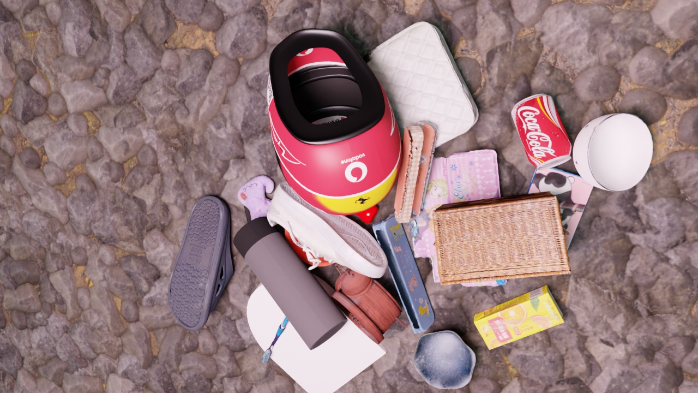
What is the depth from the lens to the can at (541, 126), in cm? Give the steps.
Opposite edges: (527, 97), (555, 166)
Actual size across the view: about 11.4 cm
Size in the image = sqrt((555 - 527)^2 + (166 - 97)^2) = 74 px
Focal length: about 500 px
Depth = focal length * actual size / size in the image = 500 * 11.4 / 74 = 77.0 cm
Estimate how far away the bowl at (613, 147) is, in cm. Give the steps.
Opposite edges: (572, 151), (653, 151)
Actual size across the view: about 12.0 cm
Size in the image = 653 - 572 = 81 px
Depth = focal length * actual size / size in the image = 500 * 12.0 / 81 = 74.1 cm
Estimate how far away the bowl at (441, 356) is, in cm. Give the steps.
Opposite edges: (413, 359), (476, 359)
Actual size across the view: about 11.1 cm
Size in the image = 476 - 413 = 63 px
Depth = focal length * actual size / size in the image = 500 * 11.1 / 63 = 88.1 cm
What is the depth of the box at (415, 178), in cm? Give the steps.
Opposite edges: (421, 121), (408, 222)
Actual size across the view: about 16.7 cm
Size in the image = sqrt((421 - 408)^2 + (222 - 121)^2) = 102 px
Depth = focal length * actual size / size in the image = 500 * 16.7 / 102 = 81.9 cm
